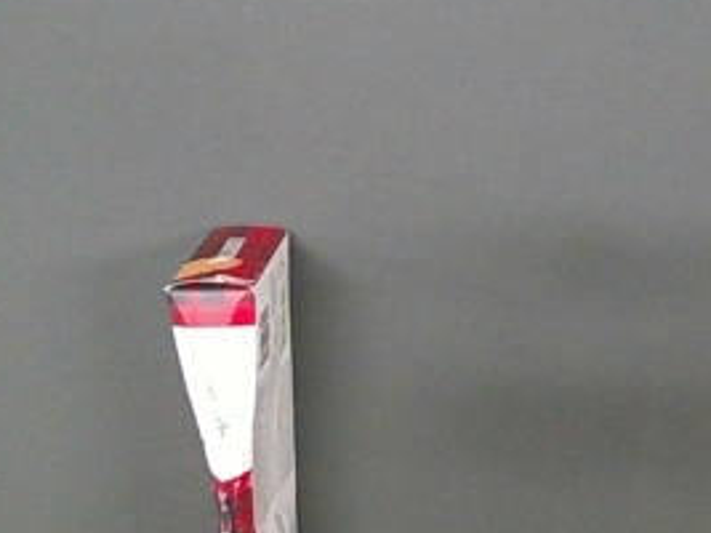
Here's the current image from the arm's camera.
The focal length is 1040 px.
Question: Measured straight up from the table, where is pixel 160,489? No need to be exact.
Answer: about 0 millimeters

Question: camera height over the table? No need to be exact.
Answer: about 539 millimeters

